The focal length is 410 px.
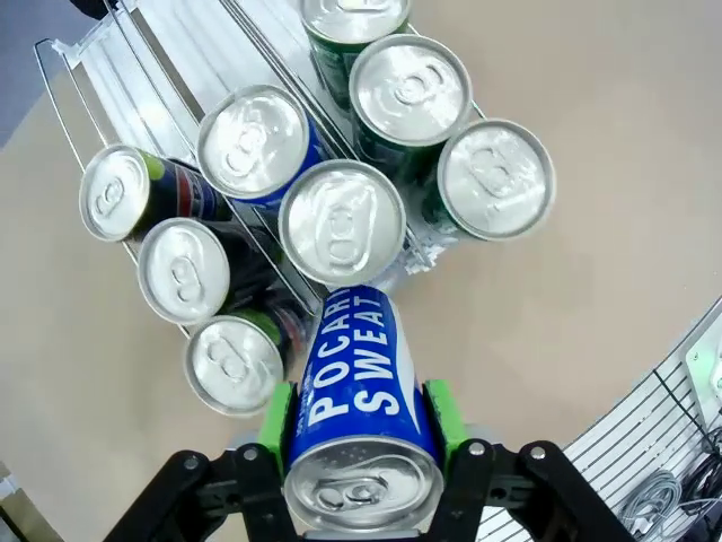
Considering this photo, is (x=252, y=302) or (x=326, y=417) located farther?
(x=252, y=302)

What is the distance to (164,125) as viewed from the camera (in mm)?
299

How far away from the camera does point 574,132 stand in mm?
294

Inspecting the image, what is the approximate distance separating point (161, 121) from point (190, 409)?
0.829 feet

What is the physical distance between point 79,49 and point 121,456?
1.372ft

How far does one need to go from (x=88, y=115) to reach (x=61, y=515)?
0.488m

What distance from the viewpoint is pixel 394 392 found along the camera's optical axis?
12.3cm

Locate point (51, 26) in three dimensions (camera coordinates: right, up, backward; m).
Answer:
(-0.339, 0.270, -0.285)

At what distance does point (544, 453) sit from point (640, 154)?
1.053ft

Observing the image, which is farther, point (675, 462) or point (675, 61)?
point (675, 462)

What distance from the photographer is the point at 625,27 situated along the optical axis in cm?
27.9

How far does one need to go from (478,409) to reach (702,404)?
0.447m

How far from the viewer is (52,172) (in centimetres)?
30.9

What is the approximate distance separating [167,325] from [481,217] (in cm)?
27.6

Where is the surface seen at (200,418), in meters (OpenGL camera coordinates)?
(-0.145, -0.130, -0.329)

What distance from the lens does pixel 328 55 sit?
0.176 metres

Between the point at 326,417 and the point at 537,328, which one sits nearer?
the point at 326,417

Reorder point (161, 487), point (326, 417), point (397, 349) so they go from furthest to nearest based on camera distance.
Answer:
1. point (397, 349)
2. point (326, 417)
3. point (161, 487)

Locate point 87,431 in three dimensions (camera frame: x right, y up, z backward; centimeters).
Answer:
(-29.0, -16.7, -33.6)

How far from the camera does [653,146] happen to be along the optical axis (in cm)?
29.2

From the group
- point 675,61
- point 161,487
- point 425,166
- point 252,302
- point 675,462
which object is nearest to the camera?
point 161,487

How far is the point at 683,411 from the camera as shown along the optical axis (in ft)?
1.494

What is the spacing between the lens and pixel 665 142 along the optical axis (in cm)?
29.1
